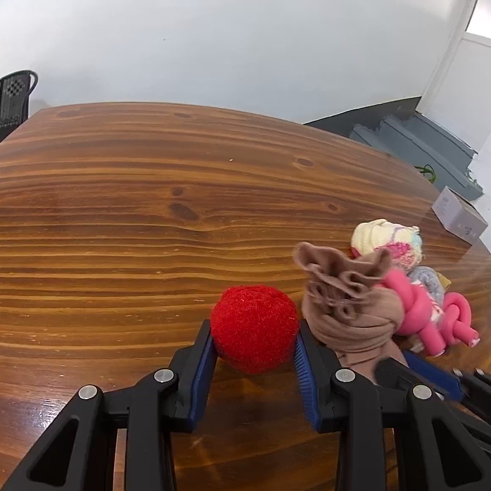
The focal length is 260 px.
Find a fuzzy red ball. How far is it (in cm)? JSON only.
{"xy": [254, 321], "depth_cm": 10.3}
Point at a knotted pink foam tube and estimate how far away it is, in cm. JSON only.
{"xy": [455, 329], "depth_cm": 18.0}
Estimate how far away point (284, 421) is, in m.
0.125
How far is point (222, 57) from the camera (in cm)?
119.2
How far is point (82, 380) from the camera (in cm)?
10.6
